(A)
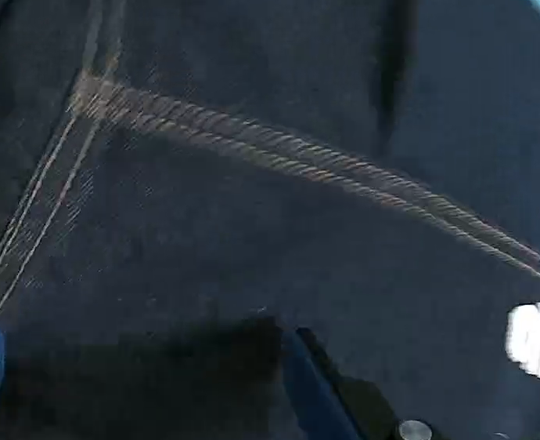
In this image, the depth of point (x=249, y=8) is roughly 0.126 metres.
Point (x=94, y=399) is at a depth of 0.112 metres.
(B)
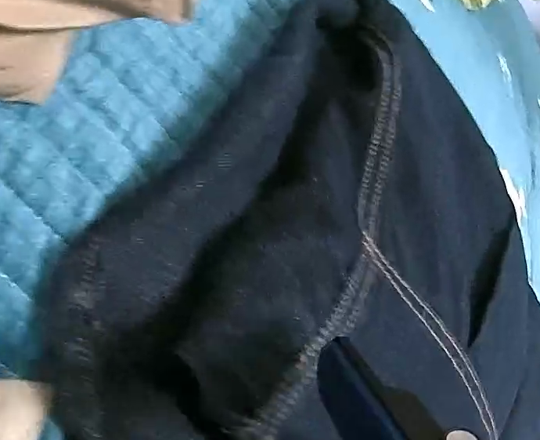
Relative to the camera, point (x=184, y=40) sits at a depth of 0.178 metres.
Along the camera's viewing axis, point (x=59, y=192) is 0.126 metres out.
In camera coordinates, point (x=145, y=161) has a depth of 0.150 metres.
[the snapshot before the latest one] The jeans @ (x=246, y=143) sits 0.122 metres from the camera.
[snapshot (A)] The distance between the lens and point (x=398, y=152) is 0.142 metres.
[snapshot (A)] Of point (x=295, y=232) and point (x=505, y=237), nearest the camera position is point (x=295, y=232).
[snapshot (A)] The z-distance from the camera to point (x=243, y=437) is 0.122 metres.
